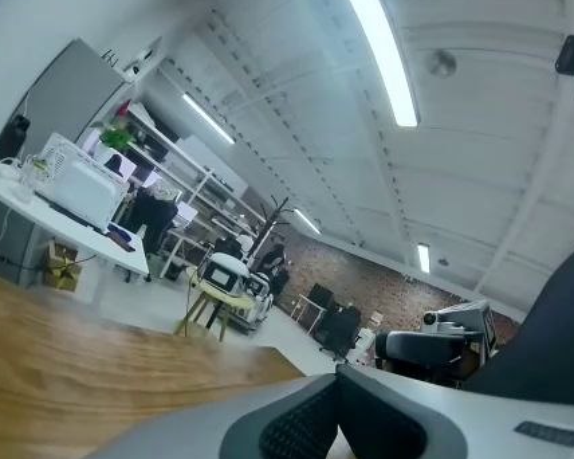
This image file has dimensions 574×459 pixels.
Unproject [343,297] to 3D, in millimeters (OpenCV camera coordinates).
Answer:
(1397, 1689, 4731)

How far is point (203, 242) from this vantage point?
4416 millimetres

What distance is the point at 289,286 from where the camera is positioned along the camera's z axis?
584.6 centimetres

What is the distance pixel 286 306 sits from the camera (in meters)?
5.473

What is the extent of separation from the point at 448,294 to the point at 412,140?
3.532 meters

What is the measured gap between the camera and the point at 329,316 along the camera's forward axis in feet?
14.460

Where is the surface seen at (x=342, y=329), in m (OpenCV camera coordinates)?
(1.177, 2.211, 4.002)

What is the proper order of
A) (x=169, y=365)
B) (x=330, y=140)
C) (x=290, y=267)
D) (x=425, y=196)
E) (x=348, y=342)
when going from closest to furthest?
1. (x=169, y=365)
2. (x=425, y=196)
3. (x=330, y=140)
4. (x=348, y=342)
5. (x=290, y=267)

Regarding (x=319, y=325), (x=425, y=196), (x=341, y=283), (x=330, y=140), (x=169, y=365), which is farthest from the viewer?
(x=341, y=283)

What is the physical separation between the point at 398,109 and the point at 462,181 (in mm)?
1240

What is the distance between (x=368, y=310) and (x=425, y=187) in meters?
3.149

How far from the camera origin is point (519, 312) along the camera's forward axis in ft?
7.057

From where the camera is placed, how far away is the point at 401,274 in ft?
13.923

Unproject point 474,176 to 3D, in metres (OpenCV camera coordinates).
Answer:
(1.917, -0.672, 1.598)

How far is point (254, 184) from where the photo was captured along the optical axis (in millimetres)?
5274

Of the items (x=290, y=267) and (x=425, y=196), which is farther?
(x=290, y=267)

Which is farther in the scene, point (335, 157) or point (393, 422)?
point (335, 157)

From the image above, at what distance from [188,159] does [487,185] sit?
4.523m

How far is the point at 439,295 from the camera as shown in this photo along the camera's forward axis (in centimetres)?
344.4

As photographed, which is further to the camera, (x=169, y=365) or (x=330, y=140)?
(x=330, y=140)

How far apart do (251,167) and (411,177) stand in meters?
3.528

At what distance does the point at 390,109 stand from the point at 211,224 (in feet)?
12.304

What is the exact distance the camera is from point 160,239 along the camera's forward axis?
2452 millimetres
